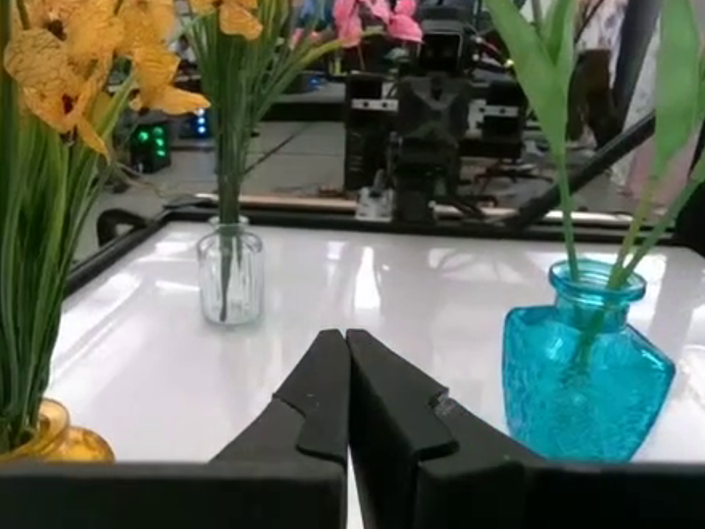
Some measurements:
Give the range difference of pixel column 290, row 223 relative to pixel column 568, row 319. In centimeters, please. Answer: My estimate is 48.3cm.
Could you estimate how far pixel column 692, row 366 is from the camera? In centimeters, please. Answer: It's about 45.9cm away.
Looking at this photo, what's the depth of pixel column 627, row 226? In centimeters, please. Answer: Roughly 77.7cm from the viewpoint.
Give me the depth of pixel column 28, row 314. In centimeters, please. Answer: 16.7cm.
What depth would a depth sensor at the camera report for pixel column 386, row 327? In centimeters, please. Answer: 49.7cm.
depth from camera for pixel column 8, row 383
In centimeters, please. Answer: 17.0cm.
